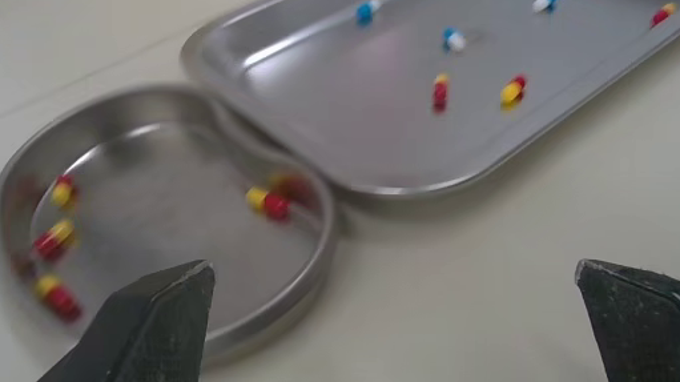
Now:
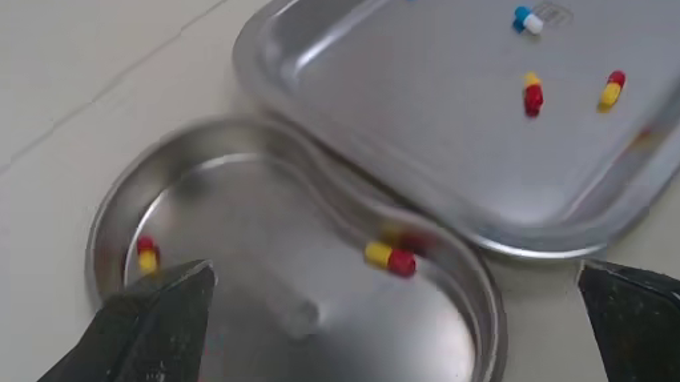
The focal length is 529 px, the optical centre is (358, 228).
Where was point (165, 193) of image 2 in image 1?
[96, 149]
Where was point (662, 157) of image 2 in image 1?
[526, 125]
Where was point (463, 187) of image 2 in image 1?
[350, 152]
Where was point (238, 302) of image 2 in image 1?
[126, 232]
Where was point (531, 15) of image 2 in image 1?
[454, 35]
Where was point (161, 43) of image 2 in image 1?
[148, 55]
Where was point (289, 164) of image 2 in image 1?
[205, 128]
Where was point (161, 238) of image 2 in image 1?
[81, 181]
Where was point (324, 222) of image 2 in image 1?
[224, 178]
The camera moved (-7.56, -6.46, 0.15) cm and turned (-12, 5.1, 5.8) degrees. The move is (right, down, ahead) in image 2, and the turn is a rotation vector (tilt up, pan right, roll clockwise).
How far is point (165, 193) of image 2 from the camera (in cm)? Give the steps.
Same point in image 1: (96, 149)
Lens distortion: small
Corrected for the turn = (96, 149) rotated by (12, -5.1, -5.8) degrees = (5, 56)
Disparity in x = 5 - 165 = -160 px
Pixels from centre = 5 - 358 = -353 px
Depth = (focal length · move right - pixels from centre · move ahead) / disparity = (529 · (-7.56) - (-353) · 0.15) / (-160) = (-3999.24 - (-52.95)) / (-160) = -3946.29 / (-160) = 24.7 cm
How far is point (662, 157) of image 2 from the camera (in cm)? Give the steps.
Same point in image 1: (526, 125)
Lens distortion: small
Corrected for the turn = (526, 125) rotated by (12, -5.1, -5.8) degrees = (468, -8)
Disparity in x = 468 - 662 = -194 px
Pixels from centre = 468 - 358 = 110 px
Depth = (focal length · move right - pixels from centre · move ahead) / disparity = (529 · (-7.56) - 110 · 0.15) / (-194) = (-3999.24 - 16.5) / (-194) = -4015.74 / (-194) = 20.7 cm
